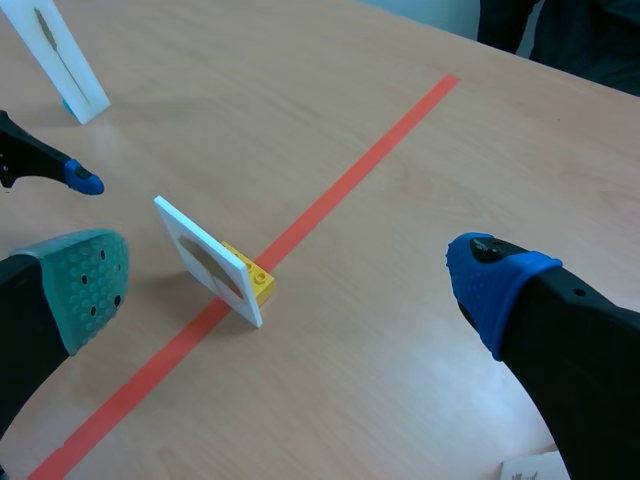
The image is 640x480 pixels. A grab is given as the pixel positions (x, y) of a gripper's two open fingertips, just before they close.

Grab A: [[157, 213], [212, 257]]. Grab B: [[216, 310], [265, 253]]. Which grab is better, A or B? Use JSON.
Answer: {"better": "B", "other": "finger_hits_object"}

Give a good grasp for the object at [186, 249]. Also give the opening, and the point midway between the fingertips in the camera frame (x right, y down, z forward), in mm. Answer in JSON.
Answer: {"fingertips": [[175, 277], [233, 228]], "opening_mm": 56, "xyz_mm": [-90, 11, 292]}

